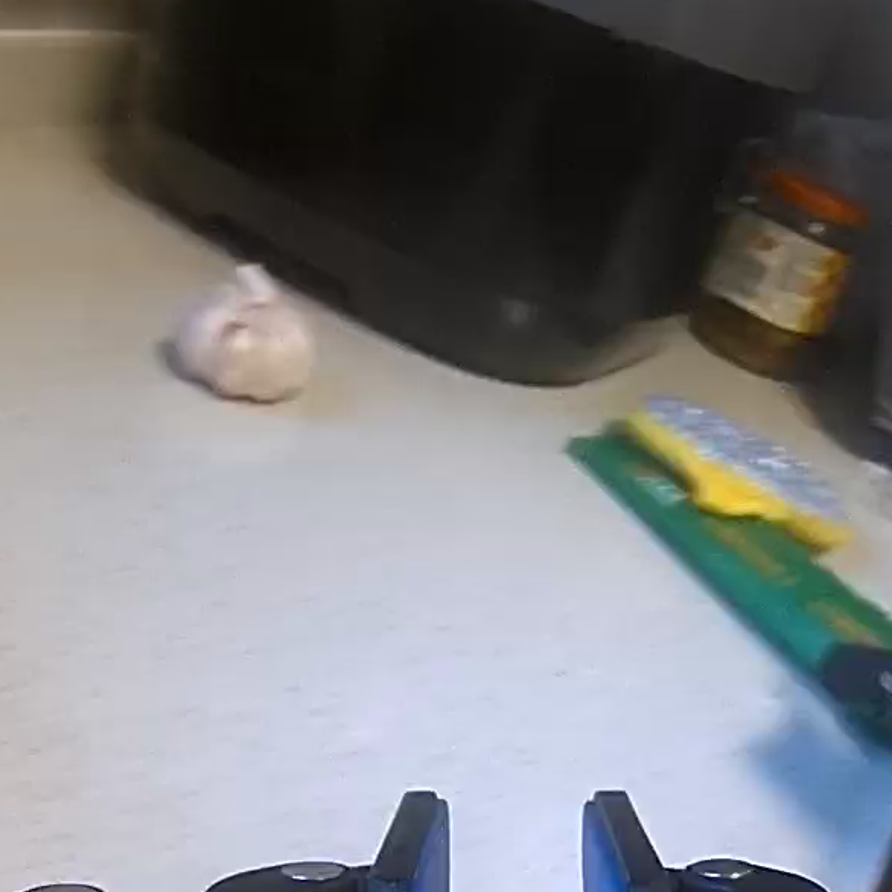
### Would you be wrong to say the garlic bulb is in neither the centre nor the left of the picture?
yes

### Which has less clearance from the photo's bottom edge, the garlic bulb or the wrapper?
the wrapper

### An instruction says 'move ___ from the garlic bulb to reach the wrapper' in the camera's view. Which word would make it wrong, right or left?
left

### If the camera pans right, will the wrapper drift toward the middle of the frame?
yes

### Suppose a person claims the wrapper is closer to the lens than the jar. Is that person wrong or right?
right

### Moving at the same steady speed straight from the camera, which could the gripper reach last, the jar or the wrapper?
the jar

